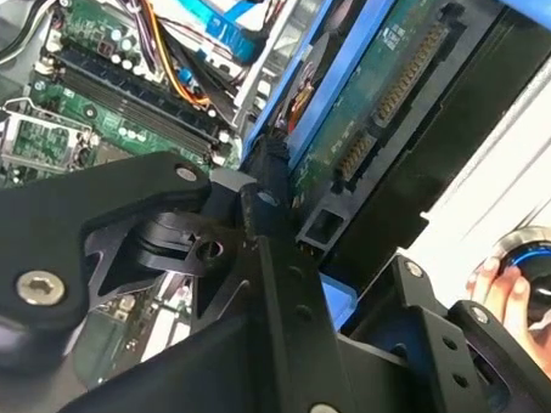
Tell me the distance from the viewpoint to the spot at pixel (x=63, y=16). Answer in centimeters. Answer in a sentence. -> The depth of the spot at pixel (x=63, y=16) is 35.9 cm.
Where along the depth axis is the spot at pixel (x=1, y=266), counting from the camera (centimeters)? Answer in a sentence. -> Looking through the camera, the spot at pixel (x=1, y=266) is about 6.5 cm away.
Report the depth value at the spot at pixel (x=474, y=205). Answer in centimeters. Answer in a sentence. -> The depth of the spot at pixel (x=474, y=205) is 44.5 cm.
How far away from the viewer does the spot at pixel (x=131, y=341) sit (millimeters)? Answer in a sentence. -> In camera coordinates, the spot at pixel (x=131, y=341) has a depth of 460 mm.
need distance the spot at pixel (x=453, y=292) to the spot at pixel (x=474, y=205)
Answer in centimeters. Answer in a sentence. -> A straight line from the spot at pixel (x=453, y=292) to the spot at pixel (x=474, y=205) would be 10.1 cm long.
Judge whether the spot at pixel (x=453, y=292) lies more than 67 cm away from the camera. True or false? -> False
